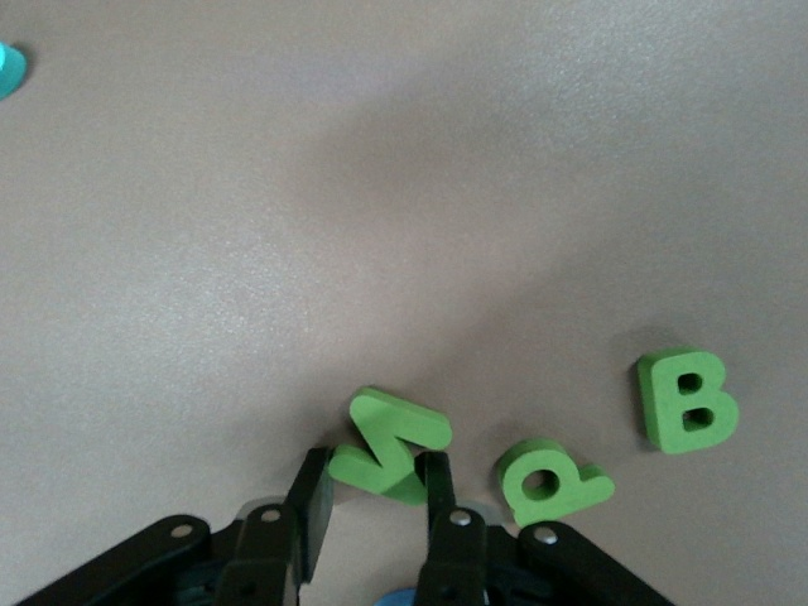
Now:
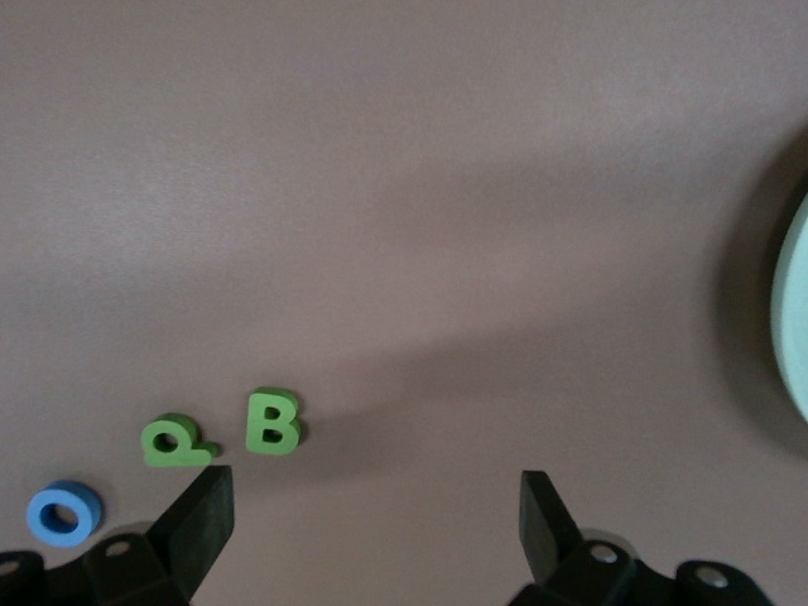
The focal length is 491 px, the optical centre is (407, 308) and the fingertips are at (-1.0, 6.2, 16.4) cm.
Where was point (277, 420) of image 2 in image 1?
[699, 392]
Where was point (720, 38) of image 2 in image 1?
out of view
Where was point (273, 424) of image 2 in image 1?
[695, 400]
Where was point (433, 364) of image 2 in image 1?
out of view
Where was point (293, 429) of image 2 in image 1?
[728, 399]
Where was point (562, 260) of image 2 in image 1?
out of view
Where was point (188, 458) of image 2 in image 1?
[580, 497]
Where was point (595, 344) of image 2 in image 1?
out of view
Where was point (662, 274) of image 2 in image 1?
out of view
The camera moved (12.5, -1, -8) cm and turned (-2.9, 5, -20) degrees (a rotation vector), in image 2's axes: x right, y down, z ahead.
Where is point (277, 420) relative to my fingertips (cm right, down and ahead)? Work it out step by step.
Match in image 1: (699, 392)
Lens distortion: small
With the camera's turn undone = (699, 392) rotated by (2.9, -5, 20) degrees = (603, 446)
Disparity in x = 603 - 277 = 326 px
Pixels from centre = 603 - 407 = 196 px
Depth = (focal length × move right - pixels from centre × move ahead) / disparity = (491 × 12.5 - 196 × (-8)) / 326 = (6137.5 - (-1568)) / 326 = 7705.5 / 326 = 23.6 cm
Right of the camera = (x - centre x) × depth / focal length = (277 - 407) × 23.6 / 491 = -6.2 cm
Down from the camera = (y - centre y) × depth / focal length = (420 - 308) × 23.6 / 491 = 5.4 cm
From the fingertips = (right, down, depth) - fingertips = (-6.2, 5.4, 23.6) - (-1.0, 6.2, 16.4) = (-5.2, -0.8, 7.2) cm
Between the fingers? no
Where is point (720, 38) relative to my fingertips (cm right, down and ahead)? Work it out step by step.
Match in image 1: out of view, so can't triangulate
Depth by eye ≈ 21.0 cm
Right of the camera ≈ 13.5 cm
Down from the camera ≈ -11.7 cm
From the fingertips = (right, down, depth) - fingertips = (13.5, -11.7, 21.0) - (-1.0, 6.2, 16.4) = (14.5, -17.9, 4.6) cm
Between the fingers? no
